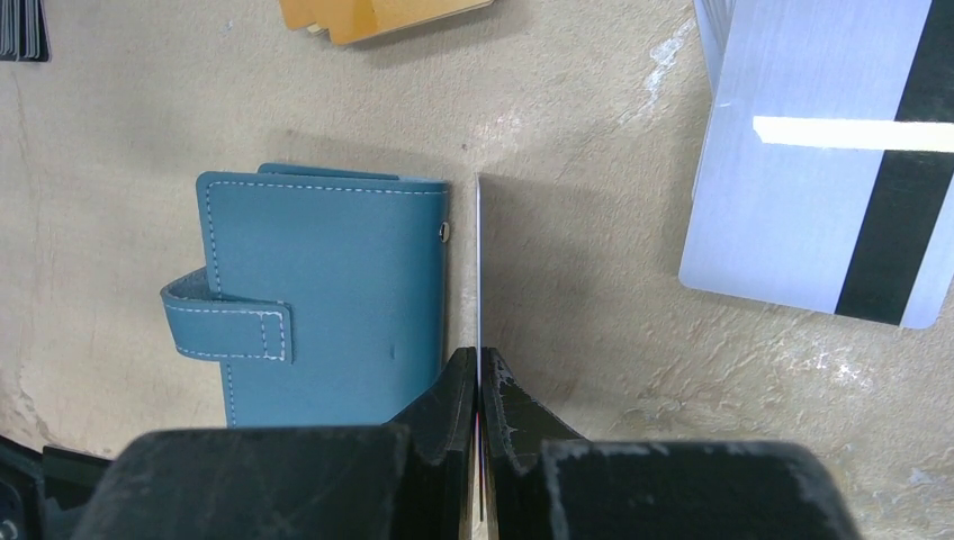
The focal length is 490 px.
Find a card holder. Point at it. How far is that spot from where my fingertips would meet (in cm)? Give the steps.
Where the fingertips would meet: at (479, 363), depth ≈ 14.8 cm
Card holder: at (309, 306), depth ≈ 15.5 cm
Ahead = object depth - fingertip depth = 15.5 - 14.8 = 0.7 cm
Right of the fingertips ≈ -5.4 cm
Down from the fingertips ≈ -1.7 cm
Distance = sqrt(ahead^2 + right^2 + down^2) = sqrt(0.7^2 + (-5.4)^2 + (-1.7)^2) = 5.7 cm
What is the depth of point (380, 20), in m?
0.140
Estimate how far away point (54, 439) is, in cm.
28.2
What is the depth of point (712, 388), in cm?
14.4
